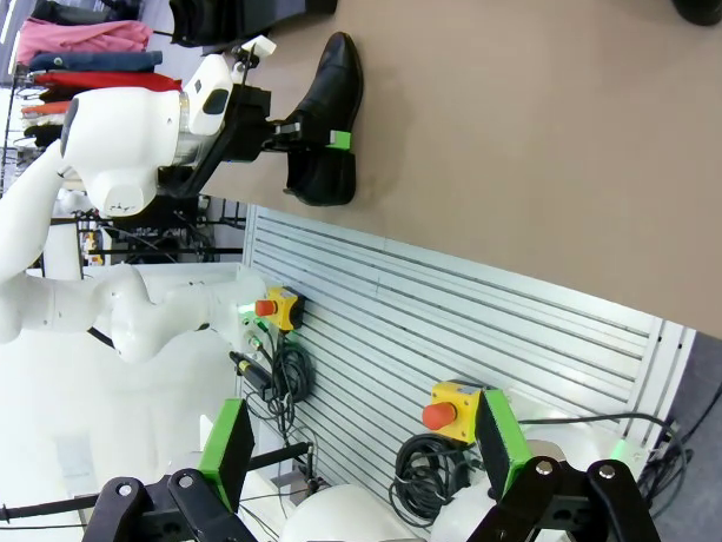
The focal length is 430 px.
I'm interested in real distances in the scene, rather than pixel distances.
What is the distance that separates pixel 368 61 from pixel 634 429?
64.0 centimetres

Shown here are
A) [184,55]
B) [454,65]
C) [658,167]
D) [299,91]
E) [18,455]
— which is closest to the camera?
[658,167]

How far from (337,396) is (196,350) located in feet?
4.777

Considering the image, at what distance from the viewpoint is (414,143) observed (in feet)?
1.783

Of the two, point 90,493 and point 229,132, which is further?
point 90,493

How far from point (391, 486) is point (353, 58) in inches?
29.00

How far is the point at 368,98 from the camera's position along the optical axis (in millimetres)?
600

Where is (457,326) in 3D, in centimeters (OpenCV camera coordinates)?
(15.4, 8.8, 66.7)

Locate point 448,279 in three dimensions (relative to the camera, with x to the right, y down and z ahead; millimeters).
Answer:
(140, 14, 679)

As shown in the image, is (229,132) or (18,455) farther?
(18,455)

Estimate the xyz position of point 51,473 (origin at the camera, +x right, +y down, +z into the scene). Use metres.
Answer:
(-1.569, 1.012, 1.588)

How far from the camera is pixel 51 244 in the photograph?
96.1 centimetres

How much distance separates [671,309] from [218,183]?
930 mm

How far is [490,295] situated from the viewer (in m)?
0.622

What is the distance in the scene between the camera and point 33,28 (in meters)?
1.333

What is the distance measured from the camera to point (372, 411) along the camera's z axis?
81.9cm

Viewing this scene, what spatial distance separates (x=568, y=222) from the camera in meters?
0.401

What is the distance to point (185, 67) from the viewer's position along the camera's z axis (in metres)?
3.531

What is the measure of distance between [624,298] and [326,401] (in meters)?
0.701

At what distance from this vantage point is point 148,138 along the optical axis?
1.313 ft

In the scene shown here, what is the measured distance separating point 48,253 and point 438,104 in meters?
1.058

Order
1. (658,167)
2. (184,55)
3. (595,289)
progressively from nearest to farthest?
(658,167)
(595,289)
(184,55)

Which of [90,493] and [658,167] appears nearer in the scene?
[658,167]
